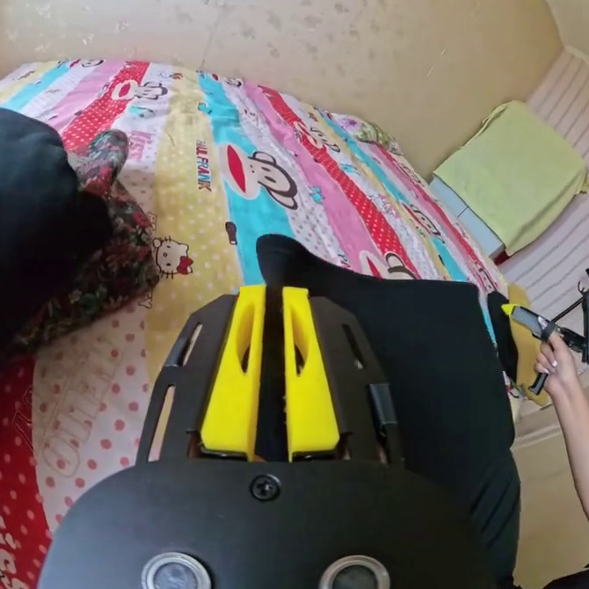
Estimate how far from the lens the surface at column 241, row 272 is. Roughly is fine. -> Around 36cm.
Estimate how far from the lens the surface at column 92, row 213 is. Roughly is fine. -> Around 13cm.
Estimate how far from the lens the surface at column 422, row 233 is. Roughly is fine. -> Around 86cm.
